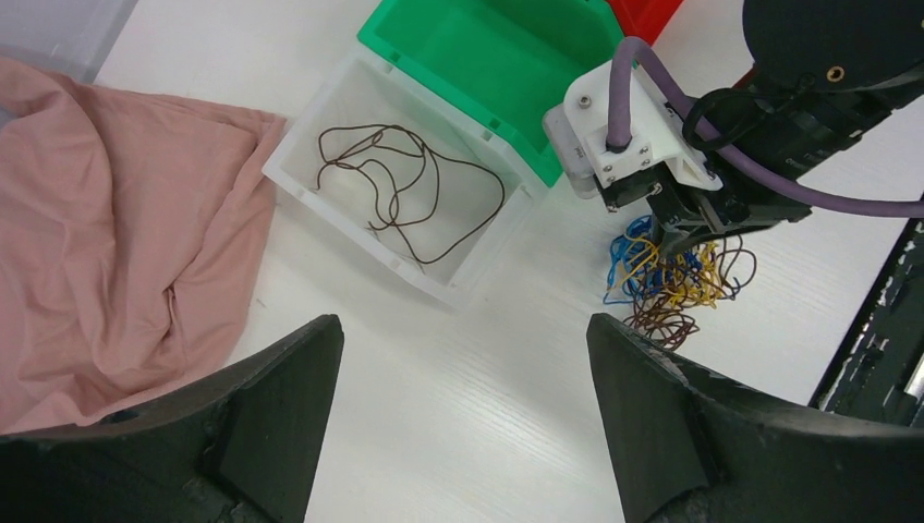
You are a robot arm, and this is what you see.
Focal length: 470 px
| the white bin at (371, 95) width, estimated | 0.118 metres |
